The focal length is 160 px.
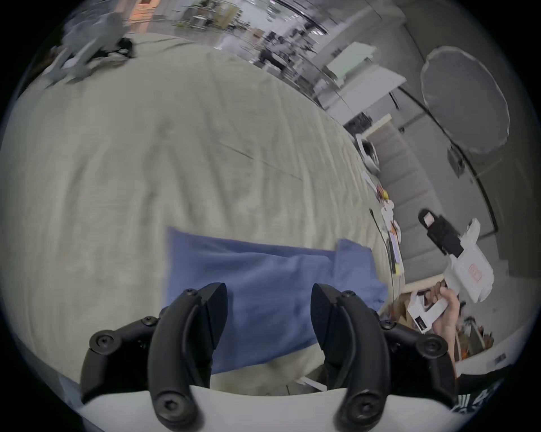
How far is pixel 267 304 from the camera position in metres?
0.173

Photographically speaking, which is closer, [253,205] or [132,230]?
[132,230]

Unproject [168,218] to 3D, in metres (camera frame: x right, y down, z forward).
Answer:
(-0.105, 0.002, 0.143)

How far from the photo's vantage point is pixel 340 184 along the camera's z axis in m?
0.450

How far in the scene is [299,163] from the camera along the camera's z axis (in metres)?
0.341

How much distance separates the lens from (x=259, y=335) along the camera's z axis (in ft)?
0.497

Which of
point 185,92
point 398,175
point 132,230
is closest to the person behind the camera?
point 132,230

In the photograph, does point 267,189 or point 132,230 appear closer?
point 132,230

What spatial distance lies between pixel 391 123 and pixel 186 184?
4.597 ft

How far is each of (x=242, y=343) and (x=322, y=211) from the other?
276mm

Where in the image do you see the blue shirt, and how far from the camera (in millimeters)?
[263, 292], 175 millimeters

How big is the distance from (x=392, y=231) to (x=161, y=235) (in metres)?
0.966

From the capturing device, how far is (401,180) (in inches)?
30.95

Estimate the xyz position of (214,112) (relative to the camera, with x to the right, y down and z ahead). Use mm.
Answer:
(-102, -194, 242)

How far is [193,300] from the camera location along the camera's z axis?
0.074 meters

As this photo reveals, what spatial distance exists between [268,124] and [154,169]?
0.916 ft

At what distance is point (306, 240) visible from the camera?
0.851 feet

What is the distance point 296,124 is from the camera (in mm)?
438
